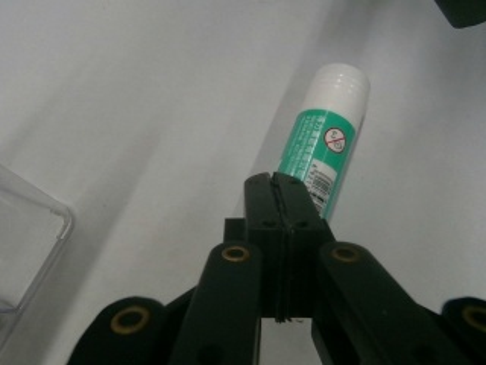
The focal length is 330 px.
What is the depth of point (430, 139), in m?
0.15
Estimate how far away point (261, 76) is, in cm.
16.7
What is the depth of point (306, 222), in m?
0.08
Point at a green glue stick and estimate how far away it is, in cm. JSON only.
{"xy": [321, 143], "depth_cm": 11.8}
